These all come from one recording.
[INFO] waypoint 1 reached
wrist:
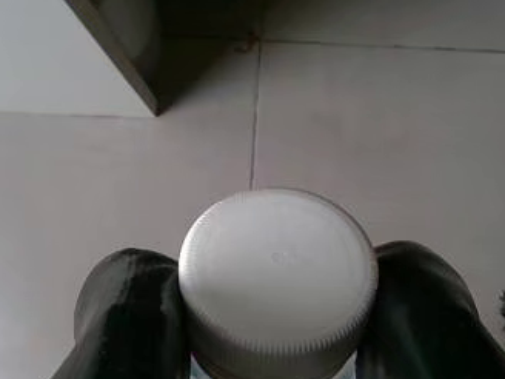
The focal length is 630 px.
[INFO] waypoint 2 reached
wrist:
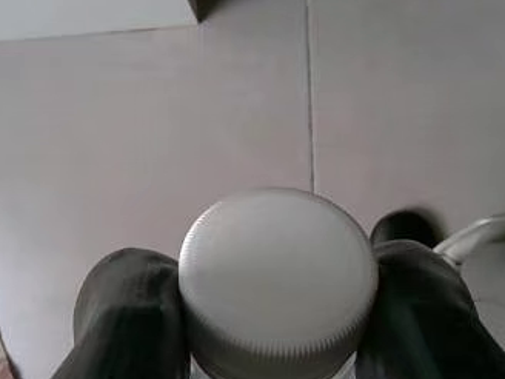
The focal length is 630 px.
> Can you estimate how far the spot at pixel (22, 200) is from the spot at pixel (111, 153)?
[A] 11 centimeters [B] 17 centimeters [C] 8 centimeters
[A] 11 centimeters
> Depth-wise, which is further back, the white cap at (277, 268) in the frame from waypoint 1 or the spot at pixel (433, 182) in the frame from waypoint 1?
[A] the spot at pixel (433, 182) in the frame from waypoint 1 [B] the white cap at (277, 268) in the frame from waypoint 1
[A] the spot at pixel (433, 182) in the frame from waypoint 1
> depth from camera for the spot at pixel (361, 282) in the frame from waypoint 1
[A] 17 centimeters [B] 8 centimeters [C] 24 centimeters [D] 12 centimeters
[B] 8 centimeters
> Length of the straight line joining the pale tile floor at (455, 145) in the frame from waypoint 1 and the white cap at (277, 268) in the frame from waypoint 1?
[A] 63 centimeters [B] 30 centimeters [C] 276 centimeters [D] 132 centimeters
[A] 63 centimeters
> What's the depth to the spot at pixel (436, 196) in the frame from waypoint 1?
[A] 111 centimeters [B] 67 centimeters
[B] 67 centimeters
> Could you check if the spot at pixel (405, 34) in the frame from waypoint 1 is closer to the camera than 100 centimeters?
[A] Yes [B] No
[A] Yes
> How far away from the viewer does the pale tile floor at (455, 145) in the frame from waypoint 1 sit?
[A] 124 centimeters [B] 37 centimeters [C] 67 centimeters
[C] 67 centimeters
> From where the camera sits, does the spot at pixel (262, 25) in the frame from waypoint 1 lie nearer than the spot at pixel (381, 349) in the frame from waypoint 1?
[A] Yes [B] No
[B] No
